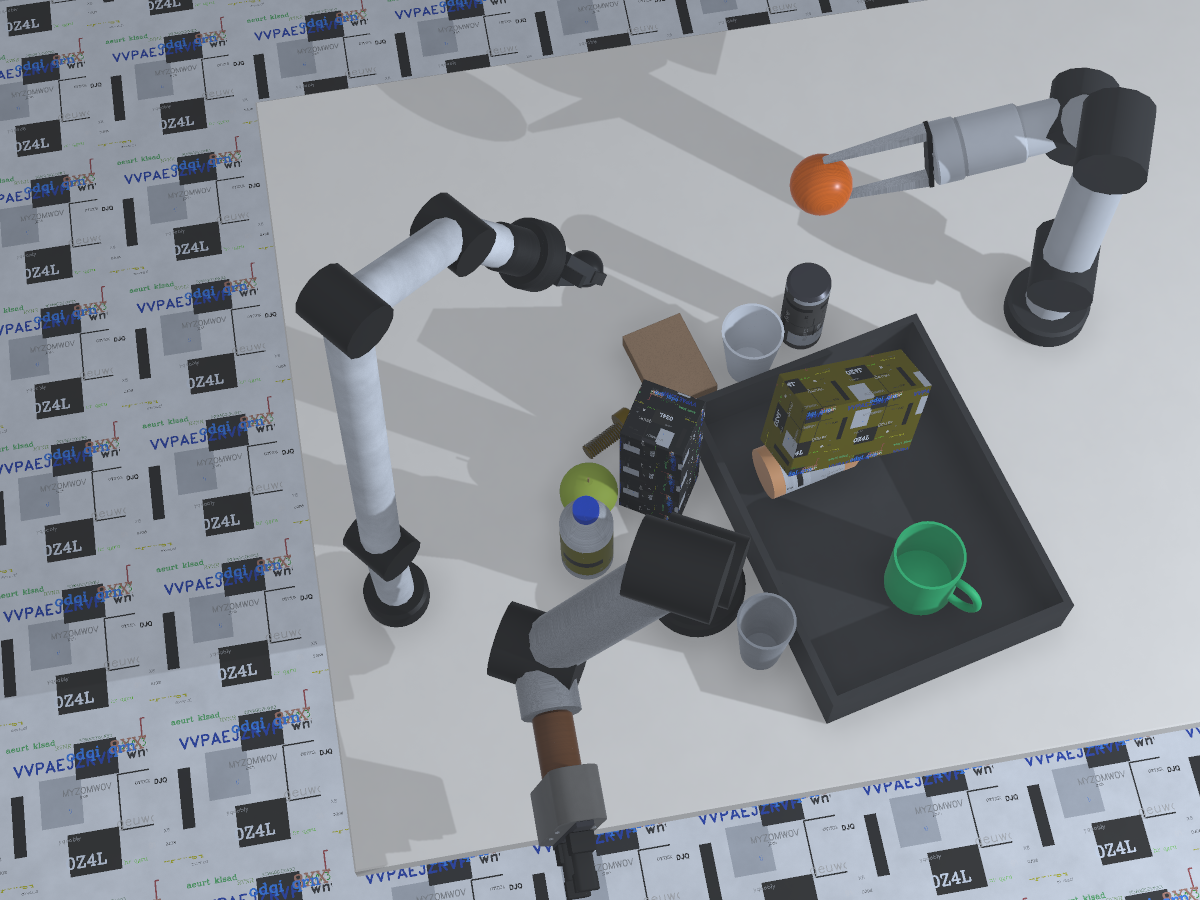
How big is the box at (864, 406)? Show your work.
Physical size ≈ 19.2 cm
Endpoints: (763, 430), (928, 392)
Apparent size = √((928 - 763)² + (430 - 392)²) = 169 px
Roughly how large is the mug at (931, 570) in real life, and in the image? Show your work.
Physical size ≈ 10.5 cm
Endpoints: (929, 521), (933, 612)
Apparent size = √((933 - 929)² + (612 - 521)²) = 91 px
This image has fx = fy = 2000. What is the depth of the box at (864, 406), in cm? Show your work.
Depth = focal length · physical size / apparent size = 2000 · 19.2 / 169 = 227.2 cm
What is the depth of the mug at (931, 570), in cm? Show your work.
Depth = focal length · physical size / apparent size = 2000 · 10.5 / 91 = 230.8 cm
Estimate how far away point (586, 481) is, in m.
2.330
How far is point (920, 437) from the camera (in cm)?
241.5
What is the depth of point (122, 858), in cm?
300.3
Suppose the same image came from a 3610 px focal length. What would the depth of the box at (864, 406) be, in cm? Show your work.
Depth = focal length · physical size / apparent size = 3610 · 19.2 / 169 = 410.1 cm
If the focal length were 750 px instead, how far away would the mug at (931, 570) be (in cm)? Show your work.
Depth = focal length · physical size / apparent size = 750 · 10.5 / 91 = 86.5 cm
